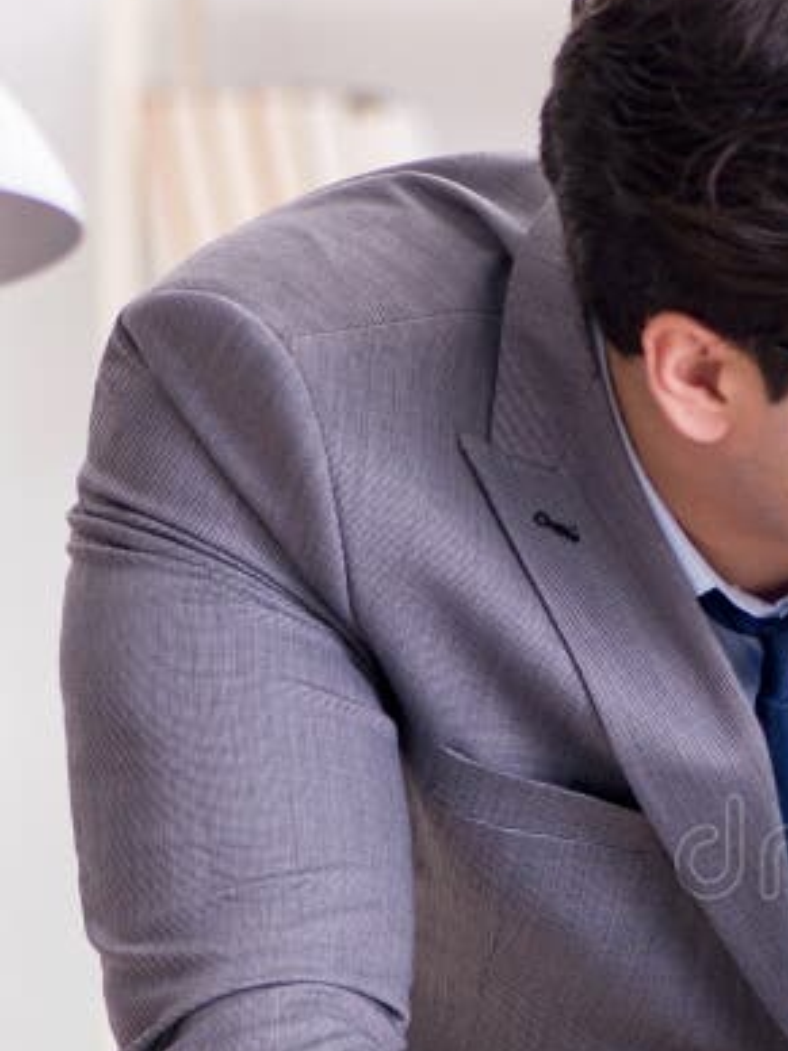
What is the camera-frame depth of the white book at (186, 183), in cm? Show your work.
Opposite edges: (158, 89), (173, 269)
Actual size across the view ~ 19.4 cm
Apparent size = sqrt((173 - 158)**2 + (269 - 89)**2) = 181 px
Focal length ~ 6150 px
Depth = focal length * actual size / apparent size = 6150 * 19.4 / 181 = 659.2 cm
